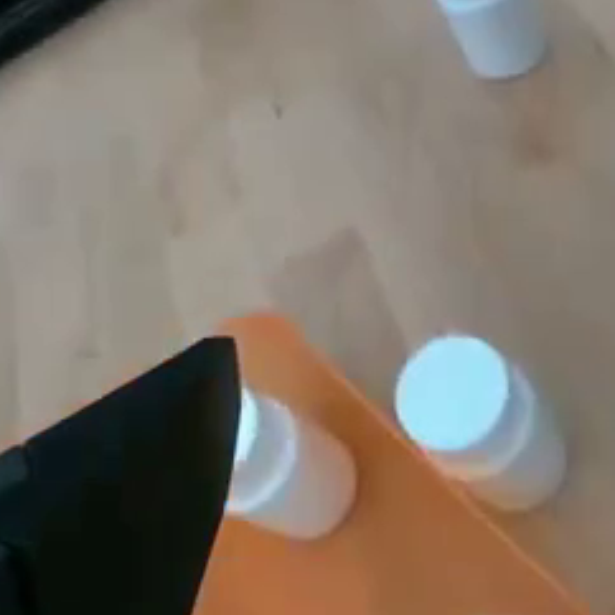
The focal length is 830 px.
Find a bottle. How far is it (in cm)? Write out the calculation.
Pixel: (476, 420)
Endpoints: (440, 468), (528, 380)
Apparent size = sqrt((528 - 440)^2 + (468 - 380)^2) = 124 px
Physical size ≈ 3.7 cm
Depth = focal length * physical size / apparent size = 830 * 3.7 / 124 = 24.8 cm
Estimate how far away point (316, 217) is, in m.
0.39
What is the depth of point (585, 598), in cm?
26.5
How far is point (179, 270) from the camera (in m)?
0.41
